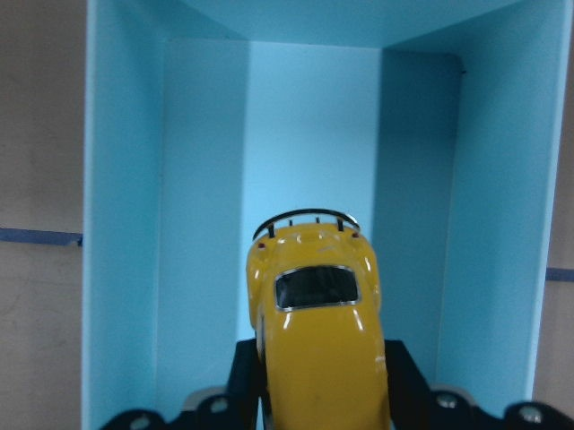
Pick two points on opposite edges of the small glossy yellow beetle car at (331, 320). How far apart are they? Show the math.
Physical size ≈ 4.2 cm
Endpoints: (253, 327), (377, 316)
Size in the image = sqrt((377 - 253)^2 + (327 - 316)^2) = 124 px
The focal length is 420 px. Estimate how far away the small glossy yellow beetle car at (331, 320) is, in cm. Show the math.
Depth = focal length * physical size / size in the image = 420 * 4.2 / 124 = 14.2 cm
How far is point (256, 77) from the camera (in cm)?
30.1
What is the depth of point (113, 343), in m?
0.244
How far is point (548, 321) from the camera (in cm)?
32.8
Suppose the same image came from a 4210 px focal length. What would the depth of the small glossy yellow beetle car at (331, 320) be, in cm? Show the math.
Depth = focal length * physical size / size in the image = 4210 * 4.2 / 124 = 142.6 cm
